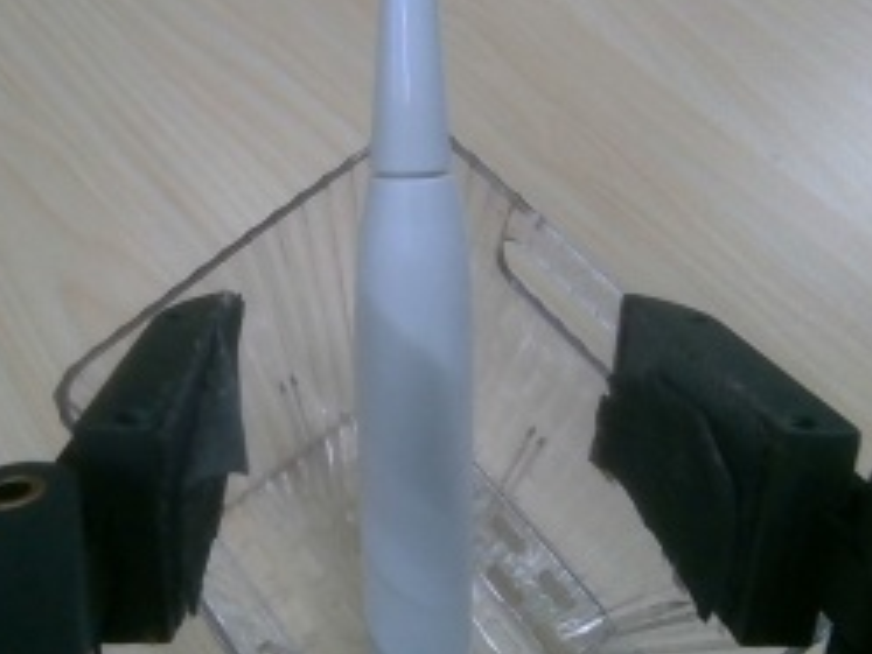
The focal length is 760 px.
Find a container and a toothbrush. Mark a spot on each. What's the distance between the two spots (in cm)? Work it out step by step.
Container: pixel (590, 645), depth ≈ 21.1 cm
Toothbrush: pixel (411, 257), depth ≈ 13.6 cm
Difference in the image plane ≈ 11.8 cm
Depth difference = 21.1 − 13.6 = 7.5 cm
Straight-line distance = √(difference in the image plane² + depth difference²) = √(11.8² + 7.5²) = 14.0 cm
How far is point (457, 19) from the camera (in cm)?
33.3
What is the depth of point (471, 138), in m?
0.300
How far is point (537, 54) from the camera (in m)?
0.322
